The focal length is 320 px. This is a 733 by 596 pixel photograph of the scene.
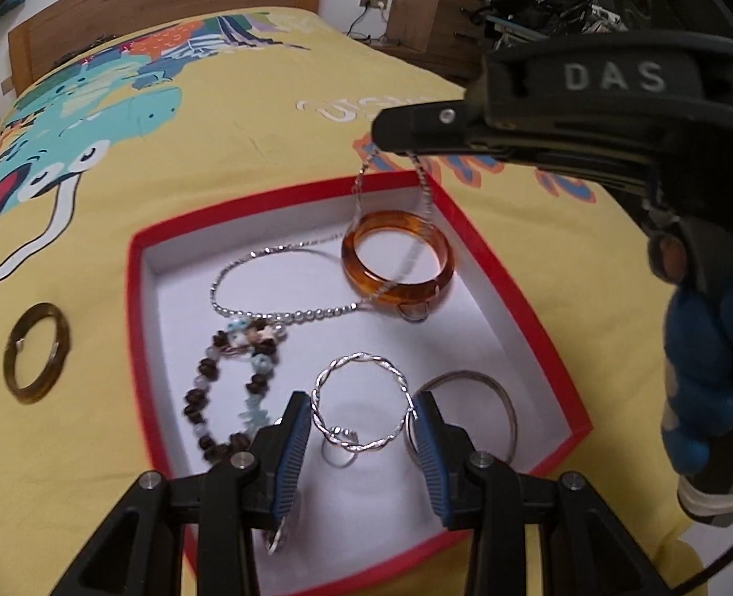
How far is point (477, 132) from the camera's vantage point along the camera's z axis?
0.081 m

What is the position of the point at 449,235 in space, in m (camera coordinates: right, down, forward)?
(0.057, -0.044, 0.213)

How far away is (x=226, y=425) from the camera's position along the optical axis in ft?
0.453

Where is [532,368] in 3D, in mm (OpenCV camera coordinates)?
(100, 41, 169)

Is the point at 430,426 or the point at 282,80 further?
the point at 282,80

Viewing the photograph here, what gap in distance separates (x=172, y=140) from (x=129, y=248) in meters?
0.216

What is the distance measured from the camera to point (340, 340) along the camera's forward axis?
0.576ft

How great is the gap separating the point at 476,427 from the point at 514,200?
23.3 centimetres

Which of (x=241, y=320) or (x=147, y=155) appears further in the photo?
(x=147, y=155)

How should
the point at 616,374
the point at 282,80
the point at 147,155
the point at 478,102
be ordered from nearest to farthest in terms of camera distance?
1. the point at 478,102
2. the point at 616,374
3. the point at 147,155
4. the point at 282,80

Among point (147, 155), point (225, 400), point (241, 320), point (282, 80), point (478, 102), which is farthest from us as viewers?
point (282, 80)

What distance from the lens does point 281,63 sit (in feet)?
1.694

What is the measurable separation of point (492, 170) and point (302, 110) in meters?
0.240

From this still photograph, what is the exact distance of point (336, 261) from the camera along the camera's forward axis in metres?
0.203

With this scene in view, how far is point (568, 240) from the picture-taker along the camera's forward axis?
0.900 feet

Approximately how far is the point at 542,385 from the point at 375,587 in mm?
144

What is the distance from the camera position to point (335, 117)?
13.15 inches

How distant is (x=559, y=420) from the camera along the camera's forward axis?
0.152 m

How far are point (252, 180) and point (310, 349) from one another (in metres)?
0.155

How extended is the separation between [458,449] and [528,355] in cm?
11.5

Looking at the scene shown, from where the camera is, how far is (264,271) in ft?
0.626

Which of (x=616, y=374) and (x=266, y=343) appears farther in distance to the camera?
(x=616, y=374)

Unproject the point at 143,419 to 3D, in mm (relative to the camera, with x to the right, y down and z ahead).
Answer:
(-95, 50, 104)
